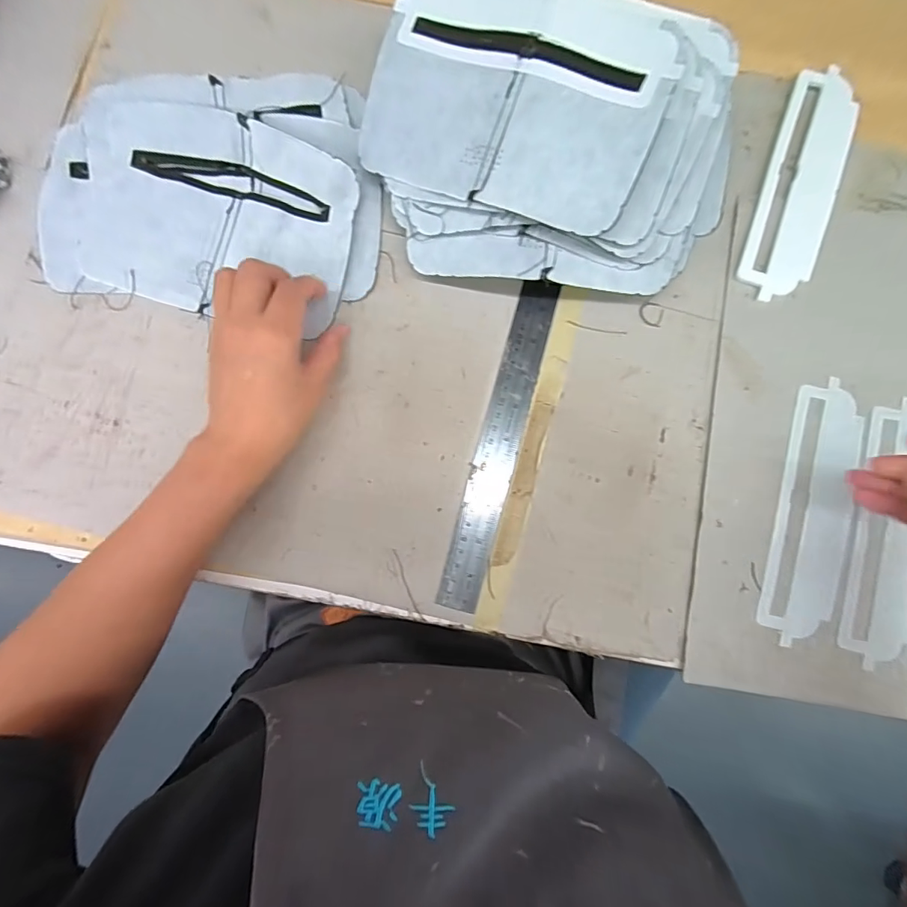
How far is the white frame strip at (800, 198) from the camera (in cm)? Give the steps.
Endpoints: (834, 65), (763, 301)
True span: about 18.8 cm
Span in pixels = sqrt((834 - 763)^2 + (301 - 65)^2) = 246 px
Focal length: about 470 px
Depth = focal length * true span / span in pixels = 470 * 18.8 / 246 = 35.9 cm
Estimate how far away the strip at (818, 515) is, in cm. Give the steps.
Endpoints: (837, 379), (787, 646)
True span: about 19.6 cm
Span in pixels = sqrt((837 - 787)^2 + (646 - 379)^2) = 272 px
Depth = focal length * true span / span in pixels = 470 * 19.6 / 272 = 33.9 cm
